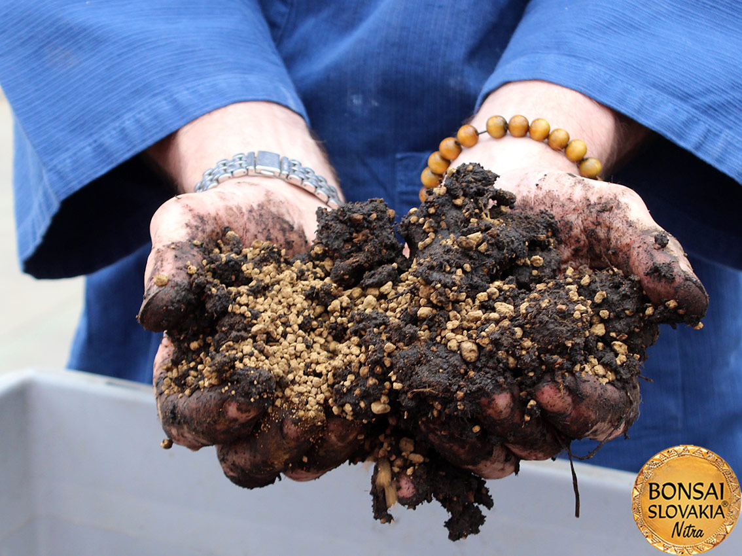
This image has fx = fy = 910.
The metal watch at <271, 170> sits 15 in from the camera.
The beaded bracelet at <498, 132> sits 15 in from the camera.
